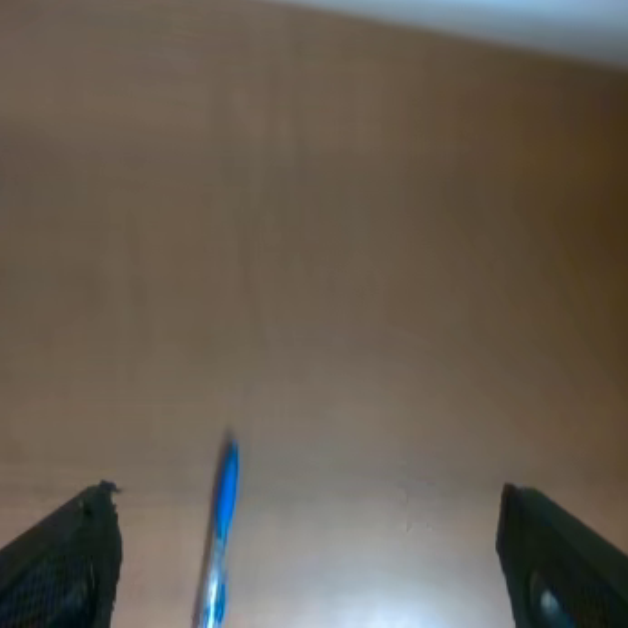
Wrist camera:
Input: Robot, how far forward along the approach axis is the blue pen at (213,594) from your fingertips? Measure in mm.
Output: 202
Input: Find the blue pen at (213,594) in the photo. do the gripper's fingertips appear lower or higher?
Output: higher
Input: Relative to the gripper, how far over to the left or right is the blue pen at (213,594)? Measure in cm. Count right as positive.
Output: -6.9
